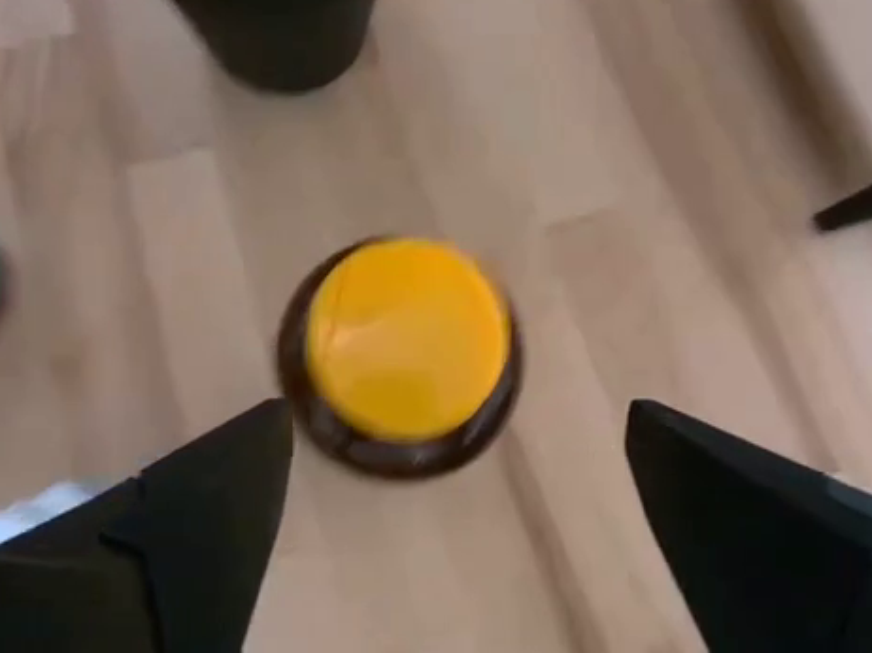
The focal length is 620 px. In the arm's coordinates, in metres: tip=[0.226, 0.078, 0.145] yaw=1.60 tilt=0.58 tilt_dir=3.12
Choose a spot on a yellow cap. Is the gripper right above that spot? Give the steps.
Yellow cap: pixel (404, 351)
Spot straight below the gripper: (450, 427)
Error right in the image: about -0.010 m
Error up in the image: about 0.017 m
Image right, in the arm's axes = (cos(yaw), sin(yaw)) = (cos(1.60), sin(1.60)) = (-0.029, 1.000)
Image up, in the arm's axes = (-sin(yaw), cos(yaw)) = (-1.000, -0.029)
Move = error right * image right + error up * image up = -0.010 * (-0.029, 1.000) + 0.017 * (-1.000, -0.029) = (-0.017, -0.010) m
New position = tip + move = (0.226, 0.078) + (-0.017, -0.010) = (0.209, 0.068) m
Length of the move = sqrt((-0.017)^2 + (-0.010)^2) = 0.01972 m
Lined up (within 0.02 m)? 0.01972 < 0.02, so yes
